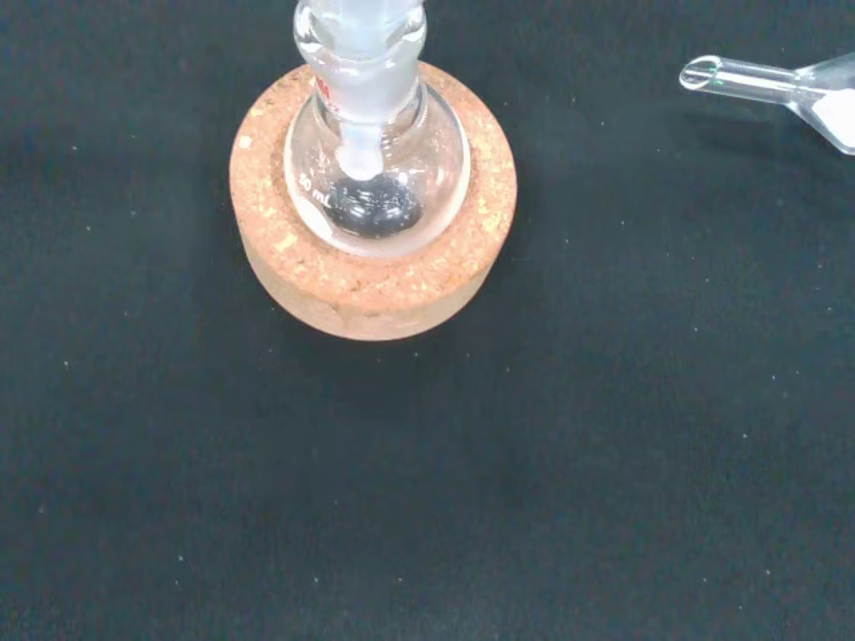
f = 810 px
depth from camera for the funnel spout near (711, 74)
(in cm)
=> ~26.9 centimetres
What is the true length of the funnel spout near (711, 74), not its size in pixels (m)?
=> ~0.037 metres
